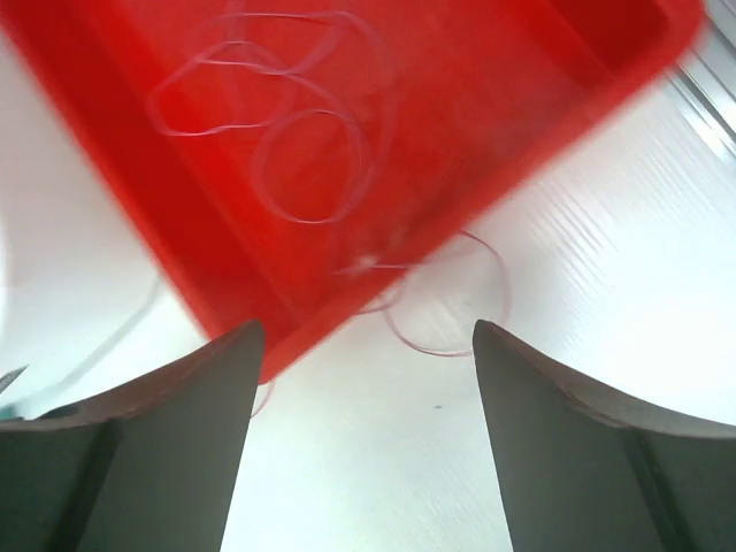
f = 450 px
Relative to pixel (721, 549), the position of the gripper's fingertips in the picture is higher.
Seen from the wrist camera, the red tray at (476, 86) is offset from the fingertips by 6.8 centimetres to the right.
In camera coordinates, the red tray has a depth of 27.7 centimetres.
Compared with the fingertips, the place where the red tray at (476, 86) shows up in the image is higher.
